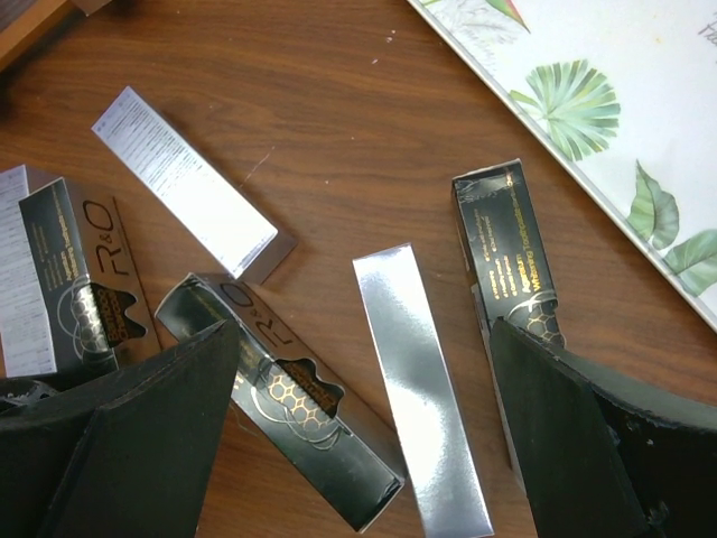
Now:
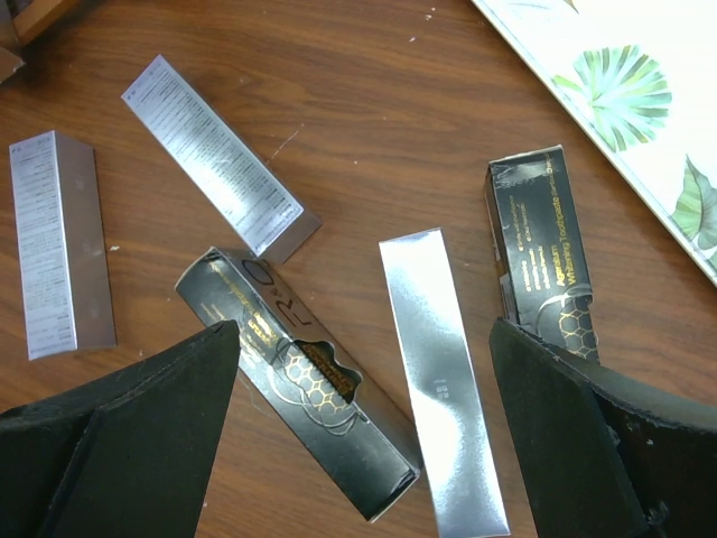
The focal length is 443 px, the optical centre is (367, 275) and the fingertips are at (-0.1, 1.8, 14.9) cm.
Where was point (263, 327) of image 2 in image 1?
[245, 349]
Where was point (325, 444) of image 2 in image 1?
[311, 459]
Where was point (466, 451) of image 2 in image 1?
[447, 456]
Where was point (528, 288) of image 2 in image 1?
[496, 296]
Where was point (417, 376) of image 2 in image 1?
[396, 386]
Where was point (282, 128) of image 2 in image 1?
[254, 151]
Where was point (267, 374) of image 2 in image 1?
[251, 395]
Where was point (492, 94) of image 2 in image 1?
[453, 111]
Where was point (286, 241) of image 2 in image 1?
[263, 262]
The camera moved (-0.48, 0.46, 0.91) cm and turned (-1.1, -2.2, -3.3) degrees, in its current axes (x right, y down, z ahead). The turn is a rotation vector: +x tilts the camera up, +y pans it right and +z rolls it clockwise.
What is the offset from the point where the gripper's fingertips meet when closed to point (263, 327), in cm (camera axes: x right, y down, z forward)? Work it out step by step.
In image 1: (245, 349)
Lens distortion: small
Without the rotation = (245, 349) rotated by (1.1, 2.2, 3.3) degrees = (260, 333)
Parallax in y = 333 - 327 = 6 px, too small to triangulate
Depth by eye ≈ 26.5 cm
Right of the camera = (x - centre x) × depth / focal length = (263 - 367) × 26.5 / 443 = -6.2 cm
Down from the camera = (y - centre y) × depth / focal length = (327 - 275) × 26.5 / 443 = 3.1 cm
From the fingertips = (right, down, depth) - fingertips = (-6.2, 3.1, 26.5) - (-0.1, 1.8, 14.9) = (-6.1, 1.3, 11.6) cm
Between the fingers? no
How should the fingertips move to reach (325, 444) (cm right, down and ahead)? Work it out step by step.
In image 1: (311, 459)
Lens distortion: small
Without the rotation = (311, 459) rotated by (1.1, 2.2, 3.3) degrees = (318, 445)
Parallax in x = 318 - 325 = -7 px, too small to triangulate
Depth by eye ≈ 25.0 cm
Right of the camera = (x - centre x) × depth / focal length = (325 - 367) × 25.0 / 443 = -2.4 cm
Down from the camera = (y - centre y) × depth / focal length = (444 - 275) × 25.0 / 443 = 9.5 cm
From the fingertips = (right, down, depth) - fingertips = (-2.4, 9.5, 25.0) - (-0.1, 1.8, 14.9) = (-2.3, 7.7, 10.1) cm
Between the fingers? no
